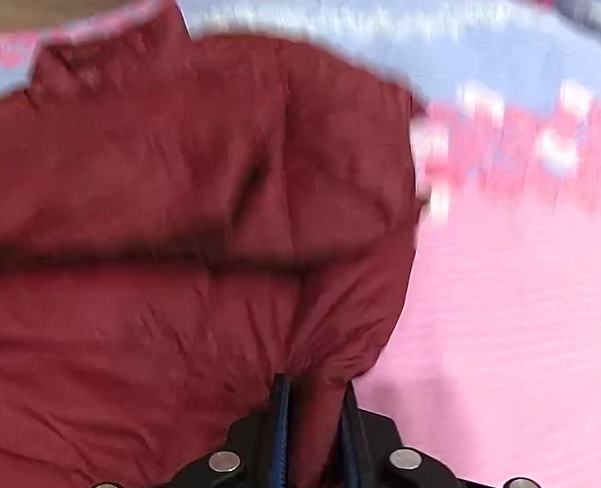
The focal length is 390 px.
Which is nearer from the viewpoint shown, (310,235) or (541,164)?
(310,235)

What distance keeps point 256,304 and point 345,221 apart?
47mm

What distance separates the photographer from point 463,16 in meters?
0.342

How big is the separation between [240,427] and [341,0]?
0.450m

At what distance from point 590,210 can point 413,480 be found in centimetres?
20.5

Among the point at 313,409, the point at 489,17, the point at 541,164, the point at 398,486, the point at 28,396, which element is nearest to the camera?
the point at 398,486

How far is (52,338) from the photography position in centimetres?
14.7

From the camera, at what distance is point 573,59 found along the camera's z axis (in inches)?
11.41

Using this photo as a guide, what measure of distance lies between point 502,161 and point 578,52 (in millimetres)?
239

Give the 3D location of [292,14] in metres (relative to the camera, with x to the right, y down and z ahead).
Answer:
(-0.010, -0.259, 0.383)

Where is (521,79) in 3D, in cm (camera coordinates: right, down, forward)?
(19.2, -14.9, 27.9)

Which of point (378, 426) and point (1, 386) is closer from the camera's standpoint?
point (378, 426)

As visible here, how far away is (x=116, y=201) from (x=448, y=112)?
22.2 cm

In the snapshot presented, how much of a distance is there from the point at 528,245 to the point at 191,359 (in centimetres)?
16.6

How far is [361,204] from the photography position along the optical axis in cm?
15.0

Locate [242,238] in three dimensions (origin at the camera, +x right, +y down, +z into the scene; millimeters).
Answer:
(-23, -2, 156)

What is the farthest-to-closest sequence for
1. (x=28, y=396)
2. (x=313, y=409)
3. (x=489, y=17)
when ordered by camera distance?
(x=489, y=17)
(x=28, y=396)
(x=313, y=409)

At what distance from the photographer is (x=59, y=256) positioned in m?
0.164

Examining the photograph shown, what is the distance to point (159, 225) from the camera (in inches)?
6.45

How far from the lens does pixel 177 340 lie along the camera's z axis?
0.477 ft

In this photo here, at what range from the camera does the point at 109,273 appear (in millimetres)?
160

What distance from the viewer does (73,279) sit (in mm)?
159

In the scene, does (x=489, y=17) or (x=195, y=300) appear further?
(x=489, y=17)
